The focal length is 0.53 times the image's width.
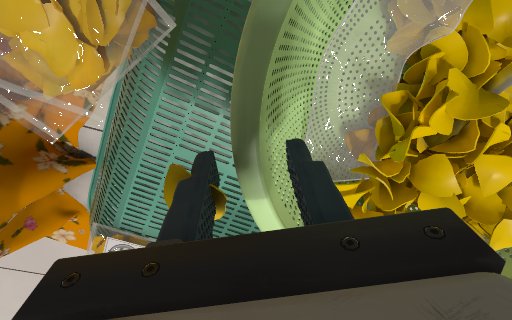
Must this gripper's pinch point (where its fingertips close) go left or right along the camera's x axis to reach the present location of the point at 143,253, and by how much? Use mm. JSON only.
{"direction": "left", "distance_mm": 28}

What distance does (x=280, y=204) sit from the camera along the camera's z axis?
0.192m

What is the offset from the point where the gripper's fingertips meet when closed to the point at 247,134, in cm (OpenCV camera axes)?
(-0.2, -1.4, -1.1)

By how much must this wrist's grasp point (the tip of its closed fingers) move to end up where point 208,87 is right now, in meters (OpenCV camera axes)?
(-0.039, -0.063, 0.077)

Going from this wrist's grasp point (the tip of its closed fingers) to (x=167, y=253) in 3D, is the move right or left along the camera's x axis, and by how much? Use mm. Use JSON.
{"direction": "left", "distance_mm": 21}

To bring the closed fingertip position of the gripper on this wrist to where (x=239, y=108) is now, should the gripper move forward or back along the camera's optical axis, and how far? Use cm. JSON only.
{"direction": "back", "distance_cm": 1.8}

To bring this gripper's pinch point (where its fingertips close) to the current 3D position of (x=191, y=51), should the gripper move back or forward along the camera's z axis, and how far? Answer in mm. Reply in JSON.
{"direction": "forward", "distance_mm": 62}

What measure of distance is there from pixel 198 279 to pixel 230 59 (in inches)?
7.84

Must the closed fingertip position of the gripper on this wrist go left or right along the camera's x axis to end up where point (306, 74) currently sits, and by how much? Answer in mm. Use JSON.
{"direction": "right", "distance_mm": 43}

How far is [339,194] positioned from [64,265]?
0.091 m

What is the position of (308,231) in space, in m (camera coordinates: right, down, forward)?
(0.014, 0.019, 0.075)

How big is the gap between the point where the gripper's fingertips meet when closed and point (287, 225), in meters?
0.060

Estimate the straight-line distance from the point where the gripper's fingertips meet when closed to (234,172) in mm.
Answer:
121

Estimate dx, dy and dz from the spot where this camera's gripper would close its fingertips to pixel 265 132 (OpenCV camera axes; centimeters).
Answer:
(0.8, -1.7, 0.5)

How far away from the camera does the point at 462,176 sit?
22.9 centimetres

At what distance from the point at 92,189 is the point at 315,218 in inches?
15.48

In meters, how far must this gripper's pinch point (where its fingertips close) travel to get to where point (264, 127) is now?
0.021

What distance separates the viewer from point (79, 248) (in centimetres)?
45.2

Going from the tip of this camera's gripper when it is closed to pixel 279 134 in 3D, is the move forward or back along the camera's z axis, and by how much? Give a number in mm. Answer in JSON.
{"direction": "forward", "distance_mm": 36}

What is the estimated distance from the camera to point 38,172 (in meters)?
0.313
